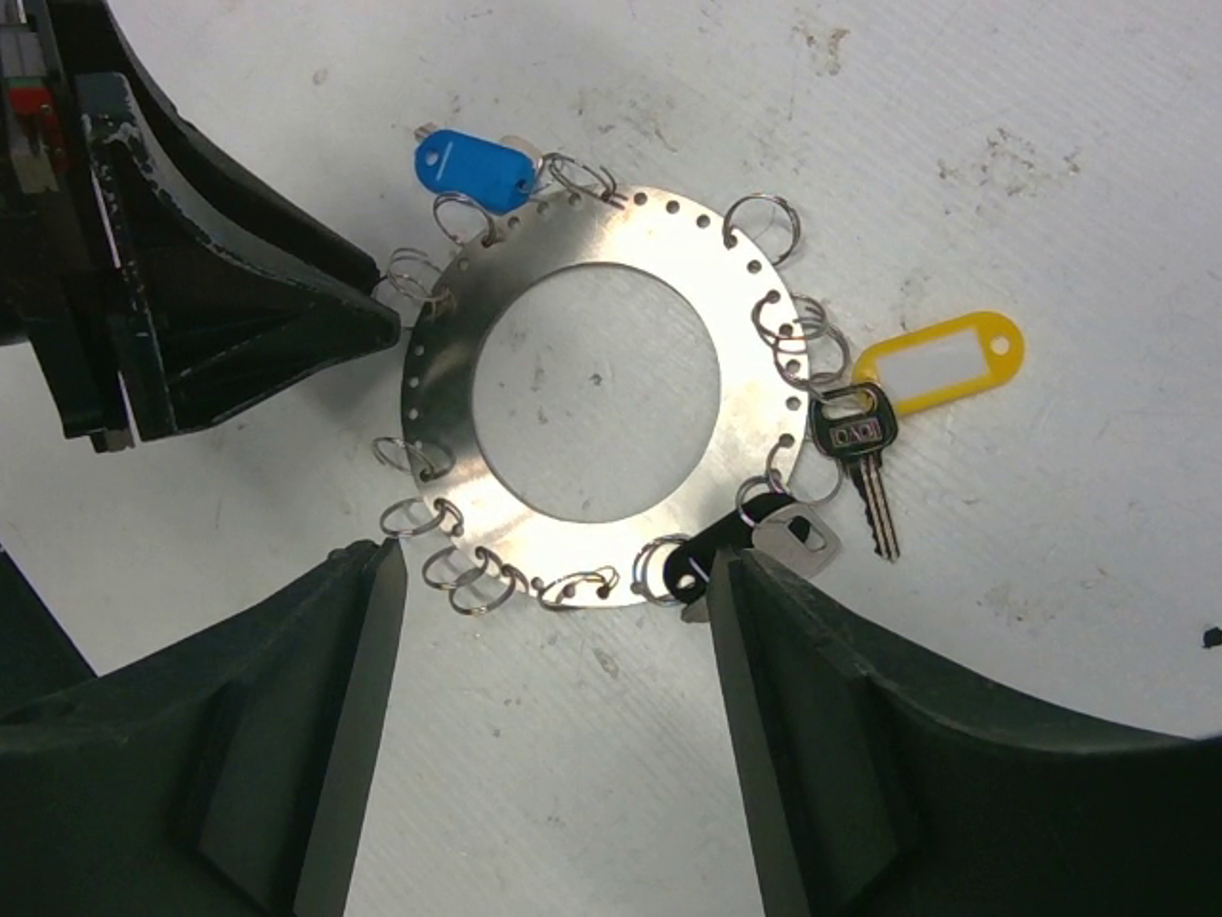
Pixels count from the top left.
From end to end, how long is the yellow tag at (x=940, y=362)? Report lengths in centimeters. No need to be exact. 4 centimeters
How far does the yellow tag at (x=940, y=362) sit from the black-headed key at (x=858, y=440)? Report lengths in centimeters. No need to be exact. 3 centimeters
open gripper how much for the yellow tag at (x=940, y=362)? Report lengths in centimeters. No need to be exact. 2 centimeters
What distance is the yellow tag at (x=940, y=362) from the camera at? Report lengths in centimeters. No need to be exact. 24 centimeters
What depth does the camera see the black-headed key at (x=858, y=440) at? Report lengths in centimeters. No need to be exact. 24 centimeters
